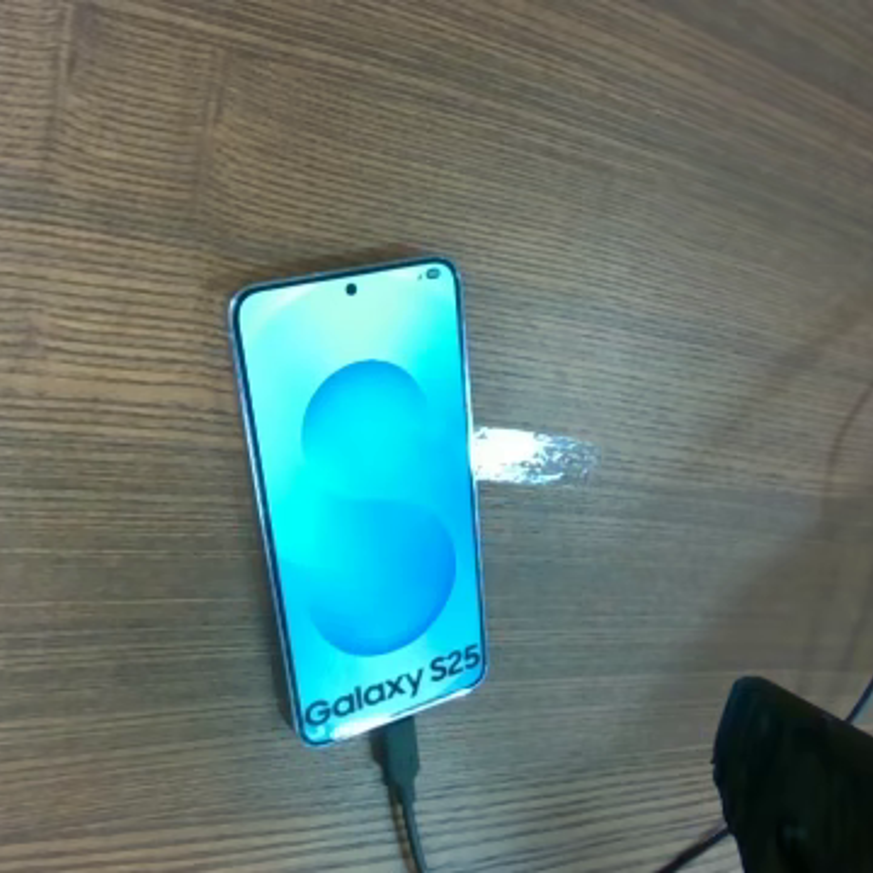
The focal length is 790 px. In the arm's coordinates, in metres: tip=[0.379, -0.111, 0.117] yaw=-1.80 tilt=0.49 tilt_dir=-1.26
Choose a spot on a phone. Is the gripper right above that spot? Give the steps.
Phone: at (345, 338)
Going straight down, the gripper lands at: (141, 467)
Gap right in the picture ≈ 0.056 m
Gap up in the picture ≈ 0.034 m
Picture right, in the arm's axes = (cos(yaw), sin(yaw)) = (cos(-1.80), sin(-1.80)) = (-0.227, -0.974)
Picture up, in the arm's axes = (-sin(yaw), cos(yaw)) = (0.974, -0.227)
Move = gap right * picture right + gap up * picture up = 0.056 * (-0.227, -0.974) + 0.034 * (0.974, -0.227) = (0.020, -0.062) m
Goal = tip + move = (0.379, -0.111) + (0.020, -0.062) = (0.399, -0.173) m
Distance to move = sqrt(0.020^2 + (-0.062)^2) = 0.065 m
Lined up (within 0.02 m)? 0.065 >= 0.02, so no
